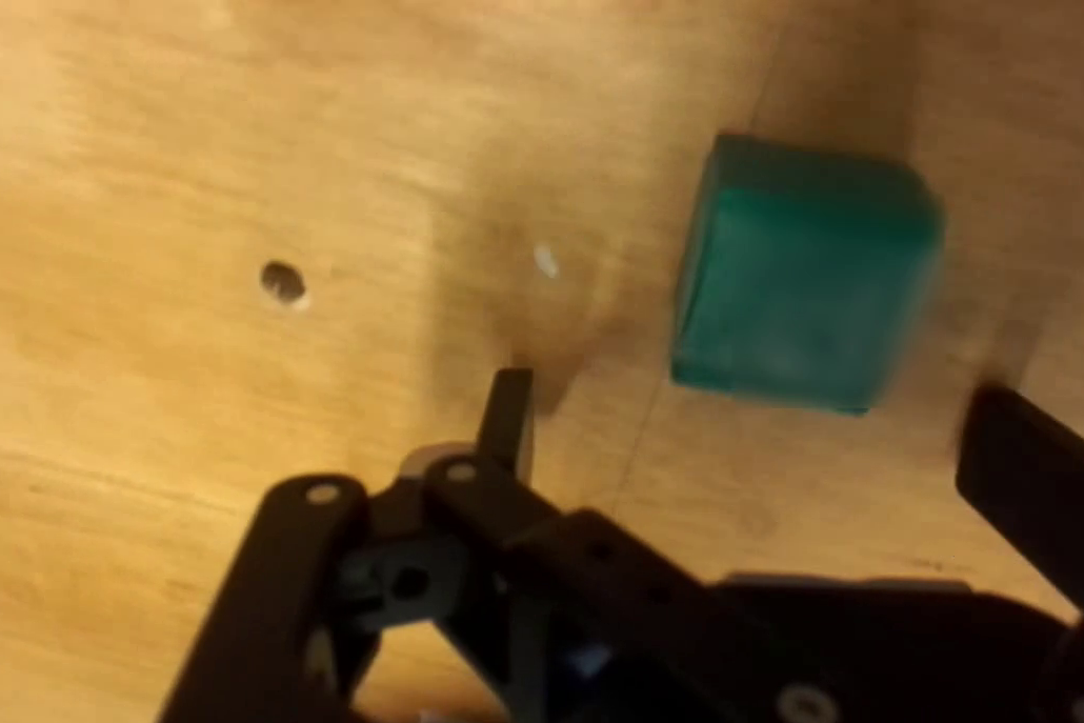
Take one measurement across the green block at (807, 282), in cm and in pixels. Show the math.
Physical size ≈ 4.2 cm
Endpoints: (786, 404), (831, 151)
Apparent size = sqrt((831 - 786)^2 + (404 - 151)^2) = 257 px
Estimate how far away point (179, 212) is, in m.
0.15
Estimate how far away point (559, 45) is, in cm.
12.6
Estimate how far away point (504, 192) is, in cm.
13.9
